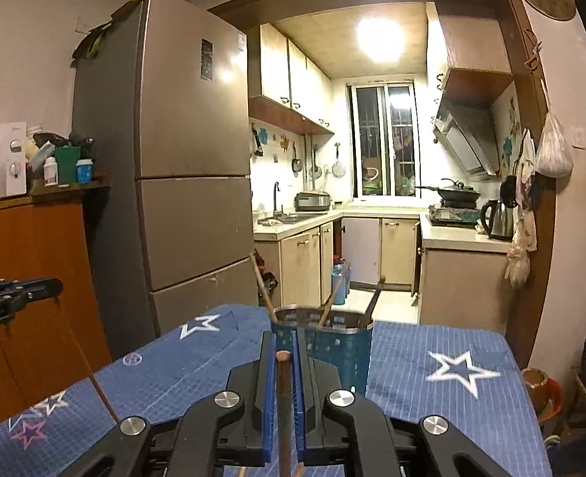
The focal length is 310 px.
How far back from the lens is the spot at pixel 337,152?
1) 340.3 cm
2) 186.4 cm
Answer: 1
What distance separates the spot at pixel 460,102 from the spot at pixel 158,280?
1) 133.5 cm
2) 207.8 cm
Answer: 2
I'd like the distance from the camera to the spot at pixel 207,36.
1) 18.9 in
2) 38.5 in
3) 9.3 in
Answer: 2
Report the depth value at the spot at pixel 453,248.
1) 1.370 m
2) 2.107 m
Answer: 1
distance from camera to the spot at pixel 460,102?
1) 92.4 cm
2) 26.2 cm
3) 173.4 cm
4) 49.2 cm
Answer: 3
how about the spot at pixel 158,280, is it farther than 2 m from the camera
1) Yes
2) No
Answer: 2
